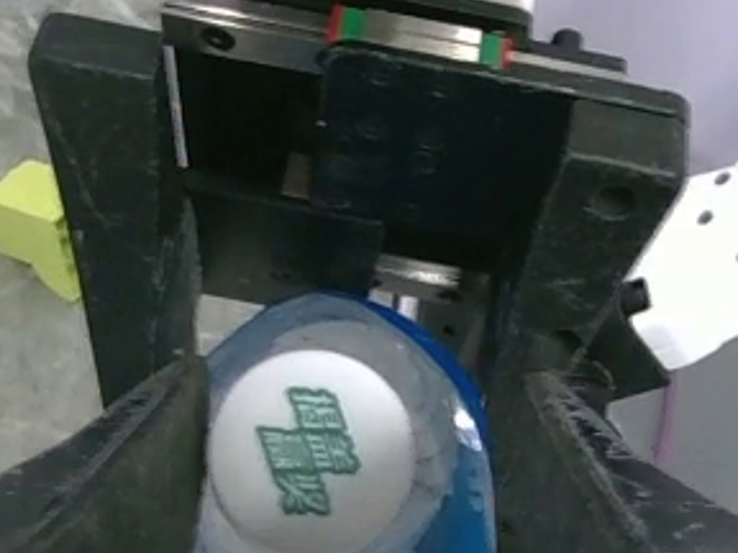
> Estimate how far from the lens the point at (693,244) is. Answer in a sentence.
From the lens, the point at (693,244) is about 370 millimetres away.
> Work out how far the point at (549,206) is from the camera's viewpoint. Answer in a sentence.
The distance from the camera to the point at (549,206) is 163 millimetres.
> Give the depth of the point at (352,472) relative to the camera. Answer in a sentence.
The point at (352,472) is at a depth of 141 millimetres.
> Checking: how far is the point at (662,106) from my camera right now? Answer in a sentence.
The camera depth at the point at (662,106) is 161 millimetres.
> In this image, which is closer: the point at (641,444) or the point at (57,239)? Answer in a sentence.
The nearer to the camera, of the point at (641,444) and the point at (57,239), is the point at (57,239).
